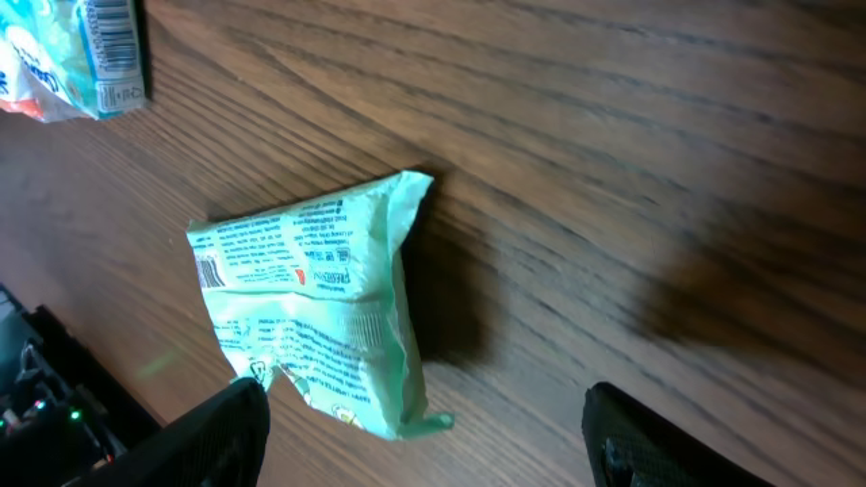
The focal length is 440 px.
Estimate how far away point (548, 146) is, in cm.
9.9
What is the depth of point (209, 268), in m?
0.16
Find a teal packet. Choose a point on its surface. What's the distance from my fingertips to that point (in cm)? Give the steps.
Where the fingertips would meet: pixel (428, 403), depth ≈ 9.5 cm
Teal packet: pixel (299, 264), depth ≈ 13.0 cm
Forward = object depth − fingertip depth = 13.0 − 9.5 = 3.5 cm
Right of the fingertips ≈ -3.8 cm
Down from the fingertips ≈ -2.8 cm
Straight-line distance = √(forward² + right² + down²) = √(3.5² + (-3.8)² + (-2.8)²) = 5.9 cm
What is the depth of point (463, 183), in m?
0.12
